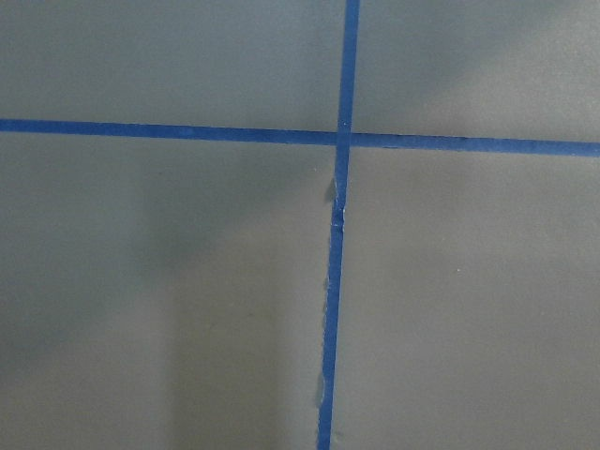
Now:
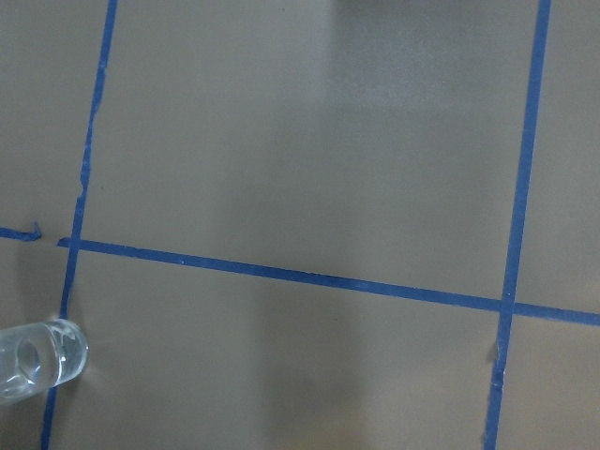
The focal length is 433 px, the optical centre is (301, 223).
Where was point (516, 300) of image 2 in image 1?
[352, 130]
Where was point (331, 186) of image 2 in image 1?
[142, 20]
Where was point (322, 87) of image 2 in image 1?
out of view
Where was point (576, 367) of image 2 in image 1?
[418, 197]
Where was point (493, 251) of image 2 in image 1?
[325, 78]
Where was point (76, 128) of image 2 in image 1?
out of view
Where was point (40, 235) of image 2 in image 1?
out of view
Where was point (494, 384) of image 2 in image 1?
[334, 225]
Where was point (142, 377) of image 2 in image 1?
out of view
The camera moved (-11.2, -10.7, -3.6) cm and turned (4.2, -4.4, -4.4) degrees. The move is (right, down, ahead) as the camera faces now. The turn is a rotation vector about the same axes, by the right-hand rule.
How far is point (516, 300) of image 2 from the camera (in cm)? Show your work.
Match in image 1: (352, 130)
Lens distortion: small
With the camera's turn undone = (352, 130) rotated by (-4.2, 4.4, 4.4) degrees = (391, 167)
Shift in y = 167 - 300 = -133 px
Pixels from centre = 167 - 223 = -56 px
Depth = (focal length * move down - pixels from centre * move ahead) / shift = (433 * (-10.7) - (-56) * (-3.6)) / (-133) = (-4633.1 - 201.6) / (-133) = -4834.7 / (-133) = 36.4 cm
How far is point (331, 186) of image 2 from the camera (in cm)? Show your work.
Match in image 1: (142, 20)
Lens distortion: small
With the camera's turn undone = (142, 20) rotated by (-4.2, 4.4, 4.4) degrees = (197, 52)
Shift in x = 197 - 331 = -134 px
Pixels from centre = 197 - 301 = -104 px
Depth = (focal length * move right - pixels from centre * move ahead) / shift = (433 * (-11.2) - (-104) * (-3.6)) / (-134) = (-4849.6 - 374.4) / (-134) = -5224 / (-134) = 39.0 cm
